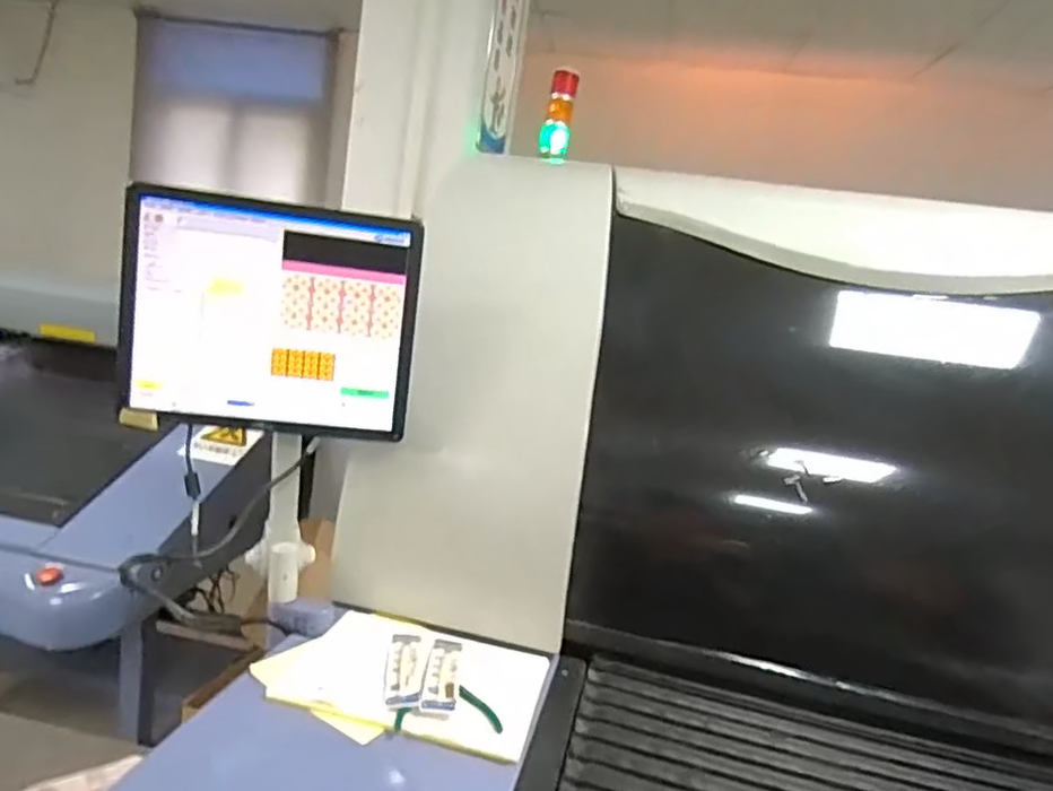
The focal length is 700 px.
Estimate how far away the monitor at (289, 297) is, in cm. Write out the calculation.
Edge pixels: (119, 297), (414, 329)
True span ~ 39.8 cm
Span in the image = sqrt((414 - 119)**2 + (329 - 297)**2) = 297 px
Distance = focal length * true span / span in the image = 700 * 39.8 / 297 = 93.8 cm
